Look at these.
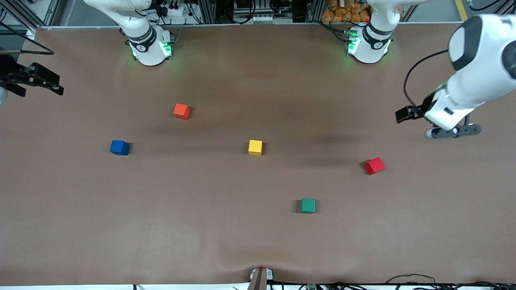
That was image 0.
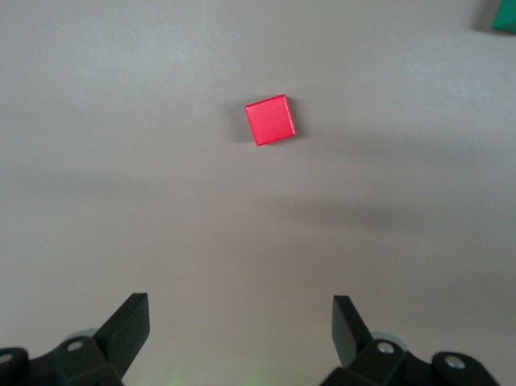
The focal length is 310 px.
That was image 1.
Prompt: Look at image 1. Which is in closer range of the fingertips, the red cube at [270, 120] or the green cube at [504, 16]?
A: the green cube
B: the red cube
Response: B

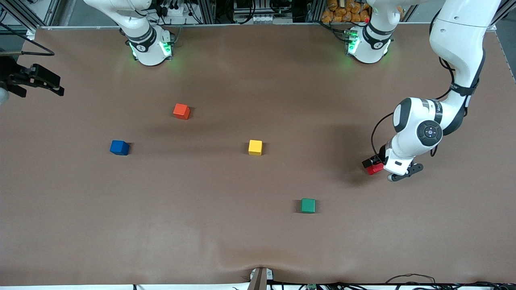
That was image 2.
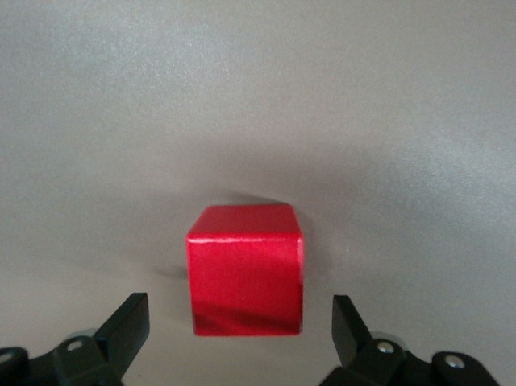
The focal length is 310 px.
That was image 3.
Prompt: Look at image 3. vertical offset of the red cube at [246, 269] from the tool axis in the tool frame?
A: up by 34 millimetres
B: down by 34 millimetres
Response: A

